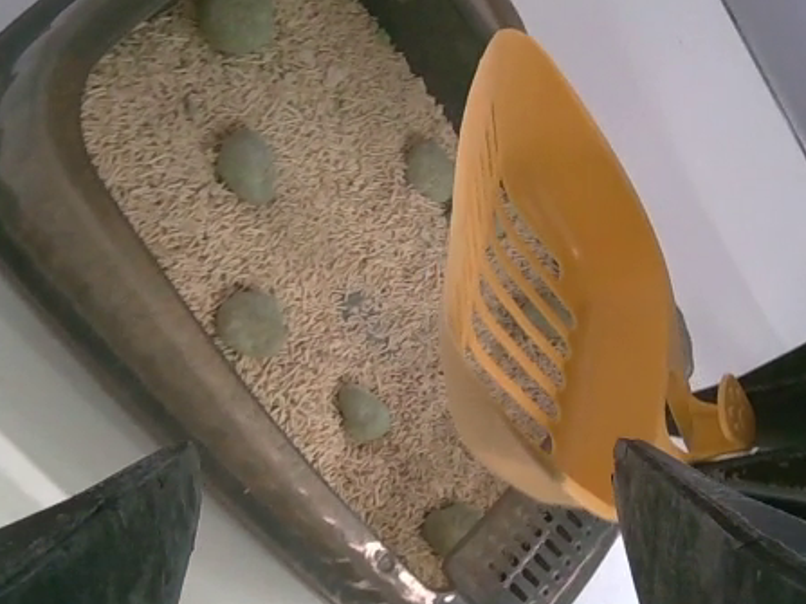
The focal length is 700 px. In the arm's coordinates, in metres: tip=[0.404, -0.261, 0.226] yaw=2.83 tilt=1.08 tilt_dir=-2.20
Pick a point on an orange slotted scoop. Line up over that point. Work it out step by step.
Orange slotted scoop: pixel (559, 327)
Going straight down, the gripper lands at: (223, 455)
Gap right in the image ≈ 0.073 m
Gap up in the image ≈ 0.039 m
Image right, in the arm's axes = (cos(yaw), sin(yaw)) = (cos(2.83), sin(2.83)) = (-0.952, 0.307)
Image up, in the arm's axes = (-sin(yaw), cos(yaw)) = (-0.307, -0.952)
Move = gap right × image right + gap up × image up = 0.073 × (-0.952, 0.307) + 0.039 × (-0.307, -0.952) = (-0.081, -0.015) m
New position = tip + move = (0.404, -0.261) + (-0.081, -0.015) = (0.323, -0.276) m
Length of the move = √((-0.081)² + (-0.015)²) = 0.082 m
Lined up to begin with (within 0.02 m)? 0.082 ≥ 0.02, so no
